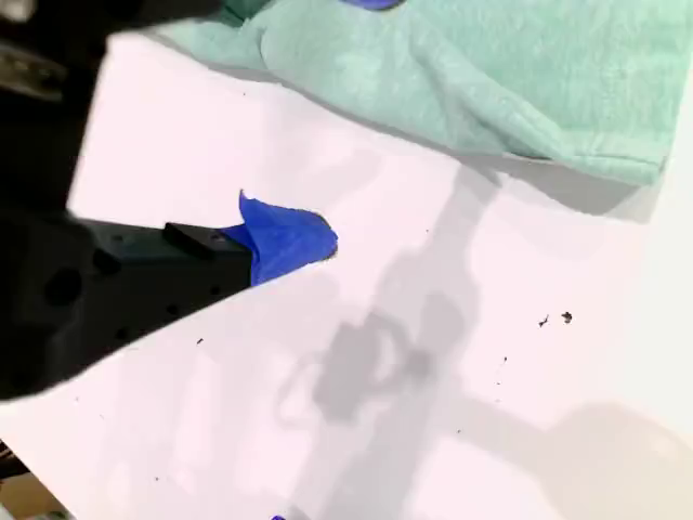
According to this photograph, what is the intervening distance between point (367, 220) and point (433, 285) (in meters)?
0.04

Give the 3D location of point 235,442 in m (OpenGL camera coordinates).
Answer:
(-0.058, -0.090, -0.217)

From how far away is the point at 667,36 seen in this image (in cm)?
12.6

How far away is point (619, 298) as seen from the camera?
14.1cm

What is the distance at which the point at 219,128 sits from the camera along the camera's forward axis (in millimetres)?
220

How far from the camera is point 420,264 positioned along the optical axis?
173 millimetres

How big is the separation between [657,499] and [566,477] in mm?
26

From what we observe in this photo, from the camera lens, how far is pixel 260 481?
0.690 feet

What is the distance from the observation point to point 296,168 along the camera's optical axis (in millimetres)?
199

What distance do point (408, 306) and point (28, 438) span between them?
30.4cm

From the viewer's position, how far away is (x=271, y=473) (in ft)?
0.68

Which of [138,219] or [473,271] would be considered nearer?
[473,271]

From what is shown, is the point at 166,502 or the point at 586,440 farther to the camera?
the point at 166,502

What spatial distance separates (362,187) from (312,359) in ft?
0.27

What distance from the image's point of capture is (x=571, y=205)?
0.484 ft

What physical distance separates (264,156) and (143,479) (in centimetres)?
20.0

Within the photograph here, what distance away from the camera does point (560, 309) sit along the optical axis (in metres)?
0.15

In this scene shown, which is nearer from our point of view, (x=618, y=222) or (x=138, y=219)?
(x=618, y=222)

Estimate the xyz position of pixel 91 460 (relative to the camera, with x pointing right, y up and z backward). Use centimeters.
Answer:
(-16.4, -12.4, -26.9)

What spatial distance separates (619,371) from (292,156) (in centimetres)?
15.6

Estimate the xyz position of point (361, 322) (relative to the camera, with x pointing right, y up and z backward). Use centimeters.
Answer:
(0.5, -2.4, -18.5)
